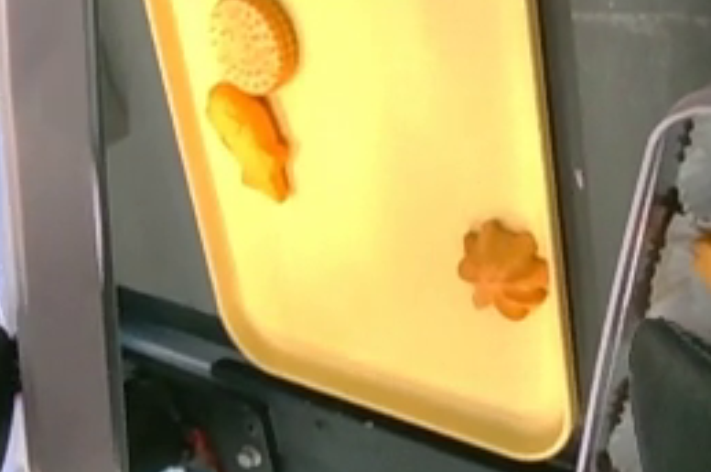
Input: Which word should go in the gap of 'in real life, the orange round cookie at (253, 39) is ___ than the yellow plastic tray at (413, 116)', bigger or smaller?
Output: Smaller
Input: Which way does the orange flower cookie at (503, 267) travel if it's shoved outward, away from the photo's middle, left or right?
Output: Right
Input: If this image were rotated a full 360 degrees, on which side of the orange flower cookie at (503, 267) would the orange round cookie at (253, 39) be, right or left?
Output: Left
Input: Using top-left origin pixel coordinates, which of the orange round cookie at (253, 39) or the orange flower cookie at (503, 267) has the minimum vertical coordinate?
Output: The orange round cookie
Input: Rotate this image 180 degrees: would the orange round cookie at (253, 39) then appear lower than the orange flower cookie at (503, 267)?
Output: Yes
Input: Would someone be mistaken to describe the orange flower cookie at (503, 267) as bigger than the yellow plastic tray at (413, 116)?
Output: Yes
